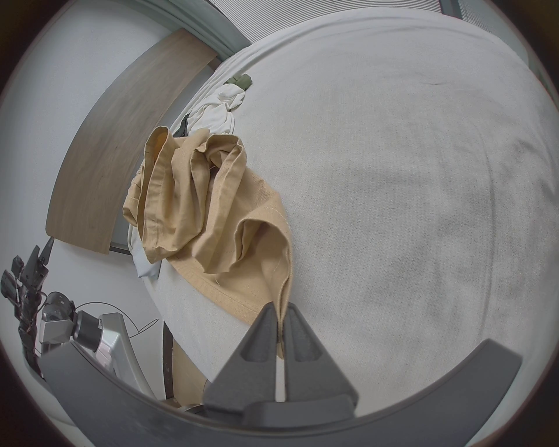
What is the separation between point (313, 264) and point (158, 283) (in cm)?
35.3

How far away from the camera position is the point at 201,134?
0.571 feet

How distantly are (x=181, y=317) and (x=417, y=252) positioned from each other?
12.40 inches

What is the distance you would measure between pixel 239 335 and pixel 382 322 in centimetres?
13.4

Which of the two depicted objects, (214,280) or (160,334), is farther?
(160,334)

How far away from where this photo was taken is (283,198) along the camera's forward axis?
0.510ft

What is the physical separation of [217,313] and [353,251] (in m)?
0.16

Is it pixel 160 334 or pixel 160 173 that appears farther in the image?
pixel 160 334

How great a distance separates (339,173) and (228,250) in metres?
0.13

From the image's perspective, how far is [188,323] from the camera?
0.18 metres

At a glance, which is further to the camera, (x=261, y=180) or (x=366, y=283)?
(x=261, y=180)

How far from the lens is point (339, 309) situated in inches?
3.92

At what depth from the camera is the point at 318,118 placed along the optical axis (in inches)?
6.19

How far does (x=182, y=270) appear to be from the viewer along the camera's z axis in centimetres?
18.5

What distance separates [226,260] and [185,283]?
130 millimetres

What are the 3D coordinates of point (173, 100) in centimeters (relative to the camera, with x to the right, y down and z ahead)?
(-62.3, -72.8, 61.1)

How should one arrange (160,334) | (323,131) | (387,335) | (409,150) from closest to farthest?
(387,335) < (409,150) < (323,131) < (160,334)

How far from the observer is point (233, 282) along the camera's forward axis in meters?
0.14

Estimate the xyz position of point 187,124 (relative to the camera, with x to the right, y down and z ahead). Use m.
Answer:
(-0.233, -0.255, 0.305)

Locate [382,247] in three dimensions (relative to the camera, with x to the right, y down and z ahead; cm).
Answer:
(7.6, 1.7, 9.7)

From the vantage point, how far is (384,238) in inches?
3.85

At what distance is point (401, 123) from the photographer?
104 millimetres

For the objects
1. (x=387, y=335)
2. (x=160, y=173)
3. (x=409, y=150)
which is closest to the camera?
(x=387, y=335)
